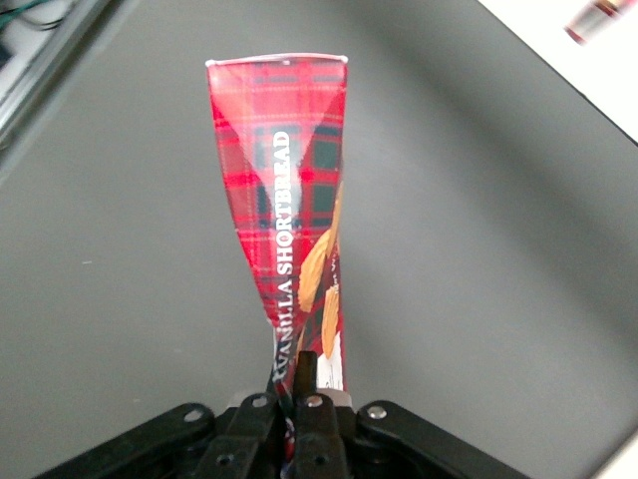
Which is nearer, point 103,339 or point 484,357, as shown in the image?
point 484,357

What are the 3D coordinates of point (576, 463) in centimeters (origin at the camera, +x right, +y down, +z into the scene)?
(37.1, 31.8, 56.1)

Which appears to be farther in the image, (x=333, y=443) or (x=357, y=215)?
(x=357, y=215)

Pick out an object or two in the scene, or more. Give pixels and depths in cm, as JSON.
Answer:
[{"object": "red cookie box", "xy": [284, 199], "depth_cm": 11.9}]

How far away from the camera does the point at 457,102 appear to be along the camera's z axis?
533 mm

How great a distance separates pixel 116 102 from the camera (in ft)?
1.896

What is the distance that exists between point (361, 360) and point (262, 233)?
0.496 meters

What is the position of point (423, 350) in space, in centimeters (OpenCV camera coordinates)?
(14.9, 15.6, 56.8)

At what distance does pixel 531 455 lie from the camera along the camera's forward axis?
1.857 feet

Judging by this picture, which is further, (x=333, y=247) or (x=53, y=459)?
(x=53, y=459)

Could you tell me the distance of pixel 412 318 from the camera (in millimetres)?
565

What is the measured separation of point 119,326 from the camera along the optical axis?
0.612 meters

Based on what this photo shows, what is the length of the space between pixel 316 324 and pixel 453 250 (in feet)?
1.429

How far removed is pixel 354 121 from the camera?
54.8cm

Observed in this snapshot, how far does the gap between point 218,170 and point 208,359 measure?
0.292m

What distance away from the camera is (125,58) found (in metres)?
0.571

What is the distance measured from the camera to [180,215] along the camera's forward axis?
1.917ft

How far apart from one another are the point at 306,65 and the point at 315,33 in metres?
0.494
